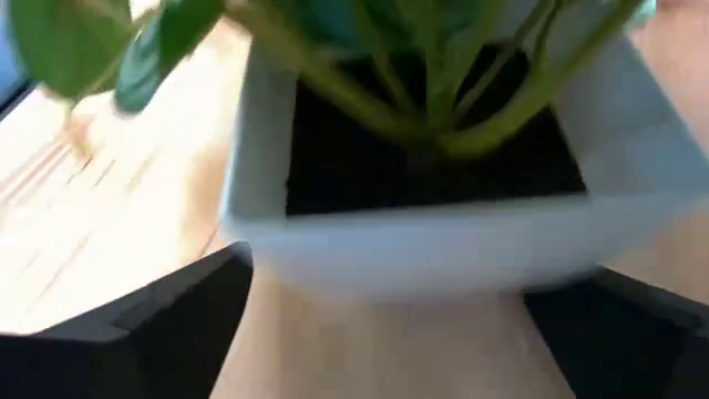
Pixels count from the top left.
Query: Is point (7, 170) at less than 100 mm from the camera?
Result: no
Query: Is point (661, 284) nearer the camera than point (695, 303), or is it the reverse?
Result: point (695, 303)
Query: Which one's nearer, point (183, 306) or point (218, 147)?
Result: point (183, 306)
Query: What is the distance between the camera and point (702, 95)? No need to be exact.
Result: 120 mm
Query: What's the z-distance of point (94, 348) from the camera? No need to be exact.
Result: 52 mm
